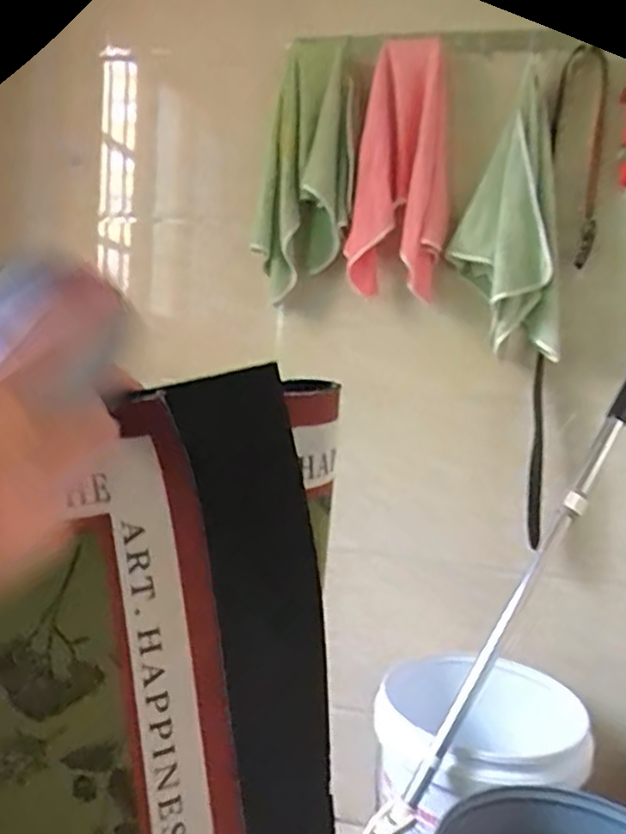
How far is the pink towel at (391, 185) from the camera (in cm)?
111.6
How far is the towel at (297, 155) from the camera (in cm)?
115.1
